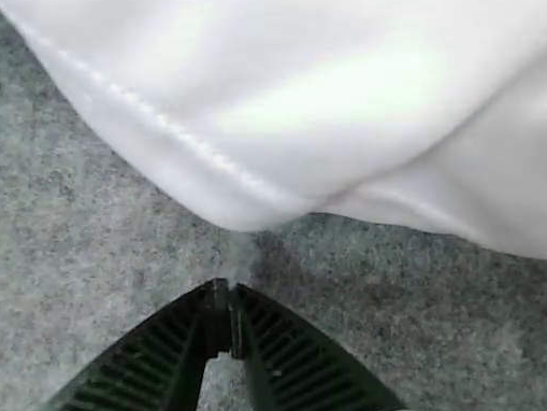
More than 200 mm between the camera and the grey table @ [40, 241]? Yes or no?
No
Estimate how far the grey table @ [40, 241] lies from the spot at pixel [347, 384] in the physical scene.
99 mm
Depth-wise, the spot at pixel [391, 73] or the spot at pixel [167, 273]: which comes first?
The spot at pixel [391, 73]
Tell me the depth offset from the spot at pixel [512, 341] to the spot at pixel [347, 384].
-43 mm
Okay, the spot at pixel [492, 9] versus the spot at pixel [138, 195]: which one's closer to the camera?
The spot at pixel [492, 9]
